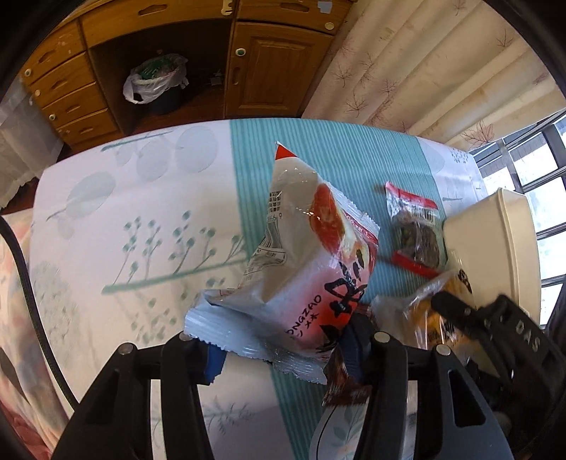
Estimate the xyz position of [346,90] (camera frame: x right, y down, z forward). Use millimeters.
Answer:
(207, -474, 547)

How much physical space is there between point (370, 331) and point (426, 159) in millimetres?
245

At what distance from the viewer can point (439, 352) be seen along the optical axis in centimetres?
6.0

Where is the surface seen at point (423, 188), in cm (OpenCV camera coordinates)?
(16.0, -5.8, 20.3)

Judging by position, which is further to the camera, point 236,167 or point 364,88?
point 364,88

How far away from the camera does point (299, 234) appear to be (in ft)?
0.283

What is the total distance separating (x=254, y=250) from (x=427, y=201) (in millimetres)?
189

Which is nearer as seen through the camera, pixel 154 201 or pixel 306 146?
pixel 154 201

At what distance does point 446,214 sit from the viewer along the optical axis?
8.10 inches

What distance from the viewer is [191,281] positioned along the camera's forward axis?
128 mm

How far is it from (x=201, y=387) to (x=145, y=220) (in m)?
0.119

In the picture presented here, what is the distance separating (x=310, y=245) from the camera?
82 millimetres

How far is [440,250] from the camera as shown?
7.43 inches

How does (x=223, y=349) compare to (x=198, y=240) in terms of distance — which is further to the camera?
(x=198, y=240)

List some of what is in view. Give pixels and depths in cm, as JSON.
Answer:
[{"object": "red-and-white snack packet", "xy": [301, 269], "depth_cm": 7.8}, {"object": "table", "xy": [124, 248], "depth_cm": 12.0}]

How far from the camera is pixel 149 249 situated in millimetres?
125

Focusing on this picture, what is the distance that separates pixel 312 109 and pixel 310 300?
35.22 inches

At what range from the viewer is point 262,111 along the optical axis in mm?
846
